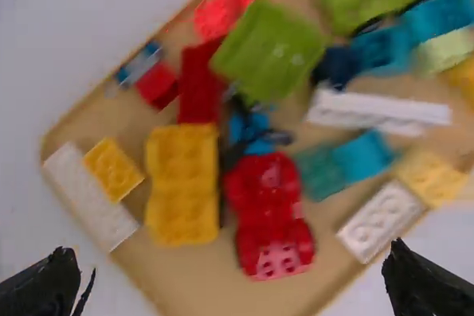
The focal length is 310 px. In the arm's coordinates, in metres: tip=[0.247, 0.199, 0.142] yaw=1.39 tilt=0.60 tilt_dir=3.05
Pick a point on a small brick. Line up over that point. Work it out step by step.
Small brick: at (115, 169)
Where the gripper would land: (238, 224)
Offset right in the image ≈ -0.105 m
Offset up in the image ≈ 0.045 m
Image right, in the arm's axes = (cos(yaw), sin(yaw)) = (cos(1.39), sin(1.39)) = (0.180, 0.984)
Image up, in the arm's axes = (-sin(yaw), cos(yaw)) = (-0.984, 0.180)
Move = offset right * image right + offset up * image up = -0.105 * (0.180, 0.984) + 0.045 * (-0.984, 0.180) = (-0.063, -0.095) m
Goal = tip + move = (0.247, 0.199) + (-0.063, -0.095) = (0.184, 0.104) m
Distance to move = sqrt((-0.063)^2 + (-0.095)^2) = 0.114 m
Already lined up (within 0.02 m)? 0.114 >= 0.02, so no
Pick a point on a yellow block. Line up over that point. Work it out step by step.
Yellow block: at (182, 185)
Where the gripper would land: (238, 224)
Offset right in the image ≈ -0.044 m
Offset up in the image ≈ 0.030 m
Image right, in the arm's axes = (cos(yaw), sin(yaw)) = (cos(1.39), sin(1.39)) = (0.180, 0.984)
Image up, in the arm's axes = (-sin(yaw), cos(yaw)) = (-0.984, 0.180)
Move = offset right * image right + offset up * image up = -0.044 * (0.180, 0.984) + 0.030 * (-0.984, 0.180) = (-0.037, -0.038) m
Goal = tip + move = (0.247, 0.199) + (-0.037, -0.038) = (0.210, 0.161) m
Distance to move = sqrt((-0.037)^2 + (-0.038)^2) = 0.053 m
Already lined up (within 0.02 m)? 0.053 >= 0.02, so no
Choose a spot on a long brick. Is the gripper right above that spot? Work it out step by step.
Long brick: at (92, 201)
Where the gripper would land: (238, 224)
Offset right in the image ≈ -0.127 m
Offset up in the image ≈ 0.017 m
Image right, in the arm's axes = (cos(yaw), sin(yaw)) = (cos(1.39), sin(1.39)) = (0.180, 0.984)
Image up, in the arm's axes = (-sin(yaw), cos(yaw)) = (-0.984, 0.180)
Move = offset right * image right + offset up * image up = -0.127 * (0.180, 0.984) + 0.017 * (-0.984, 0.180) = (-0.040, -0.122) m
Goal = tip + move = (0.247, 0.199) + (-0.040, -0.122) = (0.207, 0.077) m
Distance to move = sqrt((-0.040)^2 + (-0.122)^2) = 0.128 m
Lined up (within 0.02 m)? 0.128 >= 0.02, so no
